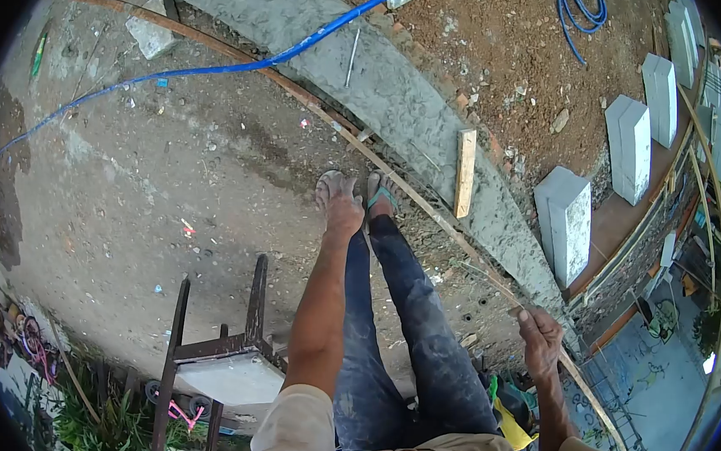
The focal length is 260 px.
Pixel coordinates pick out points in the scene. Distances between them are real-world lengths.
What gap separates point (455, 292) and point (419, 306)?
0.852m

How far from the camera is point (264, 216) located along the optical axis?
0.896 meters

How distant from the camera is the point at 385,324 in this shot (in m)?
1.398

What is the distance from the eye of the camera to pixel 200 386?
29.09 inches

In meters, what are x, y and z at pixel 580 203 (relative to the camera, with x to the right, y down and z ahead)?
(0.863, -0.091, 0.753)

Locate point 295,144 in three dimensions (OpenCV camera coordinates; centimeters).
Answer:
(-20.5, -25.5, 77.8)

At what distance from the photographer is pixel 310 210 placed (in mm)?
910

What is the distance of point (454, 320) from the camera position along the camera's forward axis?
1477 mm

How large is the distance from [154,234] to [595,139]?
6.760ft

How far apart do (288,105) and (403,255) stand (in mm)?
557

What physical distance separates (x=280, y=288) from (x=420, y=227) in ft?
2.187

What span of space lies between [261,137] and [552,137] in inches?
42.93

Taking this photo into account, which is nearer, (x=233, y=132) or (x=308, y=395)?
(x=308, y=395)

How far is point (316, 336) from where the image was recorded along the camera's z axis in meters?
0.330

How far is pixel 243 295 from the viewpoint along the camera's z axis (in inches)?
44.45

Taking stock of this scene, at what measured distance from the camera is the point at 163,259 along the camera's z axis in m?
0.926

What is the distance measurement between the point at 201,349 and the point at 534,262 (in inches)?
45.69

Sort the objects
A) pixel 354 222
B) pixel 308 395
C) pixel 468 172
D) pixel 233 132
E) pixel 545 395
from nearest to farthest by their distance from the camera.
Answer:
pixel 308 395
pixel 545 395
pixel 468 172
pixel 354 222
pixel 233 132

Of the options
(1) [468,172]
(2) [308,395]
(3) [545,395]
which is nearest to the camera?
(2) [308,395]

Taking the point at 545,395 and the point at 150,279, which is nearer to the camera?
the point at 545,395

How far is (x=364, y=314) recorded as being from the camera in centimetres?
56.5

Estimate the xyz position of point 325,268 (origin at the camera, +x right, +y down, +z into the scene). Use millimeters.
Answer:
(-59, 72, 431)
